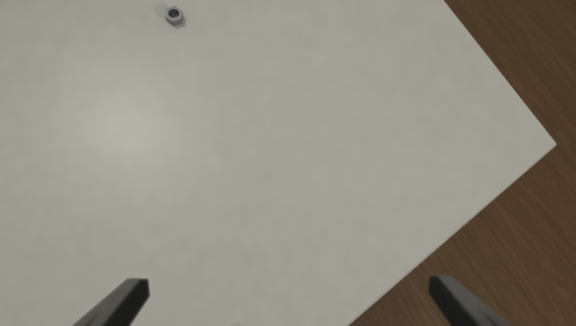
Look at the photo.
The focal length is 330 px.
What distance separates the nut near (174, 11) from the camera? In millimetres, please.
In this image, the depth of the nut near (174, 11) is roughly 207 mm.
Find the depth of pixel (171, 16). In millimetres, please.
The estimated depth of pixel (171, 16) from the camera is 209 mm.
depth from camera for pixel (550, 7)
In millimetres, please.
The depth of pixel (550, 7) is 1418 mm.
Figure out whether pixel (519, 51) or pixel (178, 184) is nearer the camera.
Of the two, pixel (178, 184) and pixel (519, 51), the one nearest the camera is pixel (178, 184).
